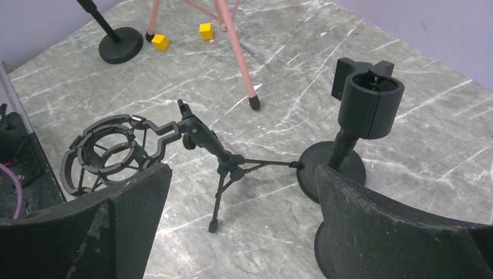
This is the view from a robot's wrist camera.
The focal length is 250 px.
### how far do the fingers have to go forward to get to the small tripod at 199,136
Moving straight along its axis, the tool tip reaches the level of the small tripod at 199,136 after 9.8 cm.

### How far past the fingertips, in the pointing direction, is the pink tripod at 225,17?
Counting only the direction the gripper points, the pink tripod at 225,17 is ahead of the jaw tips by 33.1 cm.

### Relative to the gripper, how far over to the left or right is the small tripod at 199,136?
In the left-right direction, the small tripod at 199,136 is displaced from the claw by 5.1 cm to the left.

### Sideways move to line up with the pink tripod at 225,17, please.
Seen from the wrist camera, the pink tripod at 225,17 is offset from the fingertips by 3.8 cm to the left.

